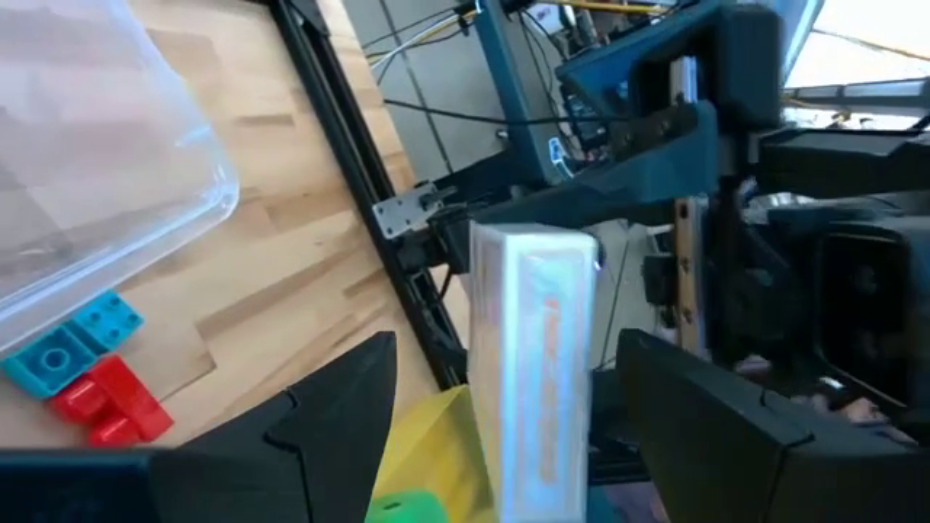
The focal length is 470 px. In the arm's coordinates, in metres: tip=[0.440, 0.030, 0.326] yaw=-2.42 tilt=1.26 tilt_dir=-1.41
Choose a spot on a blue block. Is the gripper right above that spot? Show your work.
Blue block: pixel (60, 356)
Spot straight below the gripper: (512, 348)
Error right in the image: about 0.010 m (measured in the arm's xy plane; from this camera angle, the point appears left of the landing spot)
Error up in the image: about 0.071 m
Image right, in the arm's axes = (cos(yaw), sin(yaw)) = (cos(-2.42), sin(-2.42)) = (-0.751, -0.661)
Image up, in the arm's axes = (-sin(yaw), cos(yaw)) = (0.661, -0.751)
Move = error right * image right + error up * image up = 0.010 * (-0.751, -0.661) + 0.071 * (0.661, -0.751) = (0.039, -0.060) m
Target = tip + move = (0.440, 0.030) + (0.039, -0.060) = (0.479, -0.030) m
Distance to move = sqrt(0.039^2 + (-0.060)^2) = 0.072 m
Lined up (within 0.02 m)? 0.072 >= 0.02, so no
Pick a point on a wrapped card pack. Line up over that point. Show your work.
Wrapped card pack: pixel (536, 362)
Spot straight below the gripper: (512, 348)
Error right in the image: about -0.002 m
Error up in the image: about -0.005 m
Image right, in the arm's axes = (cos(yaw), sin(yaw)) = (cos(-2.42), sin(-2.42)) = (-0.751, -0.661)
Image up, in the arm's axes = (-sin(yaw), cos(yaw)) = (0.661, -0.751)
Move = error right * image right + error up * image up = -0.002 * (-0.751, -0.661) + (-0.005) * (0.661, -0.751) = (-0.002, 0.005) m
Target = tip + move = (0.440, 0.030) + (-0.002, 0.005) = (0.438, 0.035) m
Distance to move = sqrt((-0.002)^2 + 0.005^2) = 0.005 m
Lined up to begin with (within 0.02 m)? 0.005 < 0.02, so yes
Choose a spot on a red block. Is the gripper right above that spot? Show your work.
Red block: pixel (108, 407)
Spot straight below the gripper: (512, 348)
Error right in the image: about 0.046 m (measured in the arm's xy plane; from this camera angle, the point appears left of the landing spot)
Error up in the image: about 0.048 m (measured in the arm's xy plane; from this camera angle, the point appears below the landing spot)
Image right, in the arm's axes = (cos(yaw), sin(yaw)) = (cos(-2.42), sin(-2.42)) = (-0.751, -0.661)
Image up, in the arm's axes = (-sin(yaw), cos(yaw)) = (0.661, -0.751)
Move = error right * image right + error up * image up = 0.046 * (-0.751, -0.661) + 0.048 * (0.661, -0.751) = (-0.003, -0.066) m
Target = tip + move = (0.440, 0.030) + (-0.003, -0.066) = (0.437, -0.036) m
Distance to move = sqrt((-0.003)^2 + (-0.066)^2) = 0.066 m
Lined up (within 0.02 m)? 0.066 >= 0.02, so no
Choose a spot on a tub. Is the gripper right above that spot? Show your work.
Tub: pixel (100, 173)
Spot straight below the gripper: (512, 348)
Error right in the image: about -0.017 m
Error up in the image: about 0.216 m
Image right, in the arm's axes = (cos(yaw), sin(yaw)) = (cos(-2.42), sin(-2.42)) = (-0.751, -0.661)
Image up, in the arm's axes = (-sin(yaw), cos(yaw)) = (0.661, -0.751)
Move = error right * image right + error up * image up = -0.017 * (-0.751, -0.661) + 0.216 * (0.661, -0.751) = (0.156, -0.151) m
Target = tip + move = (0.440, 0.030) + (0.156, -0.151) = (0.596, -0.121) m
Distance to move = sqrt(0.156^2 + (-0.151)^2) = 0.217 m
Lined up (within 0.02 m)? 0.217 >= 0.02, so no
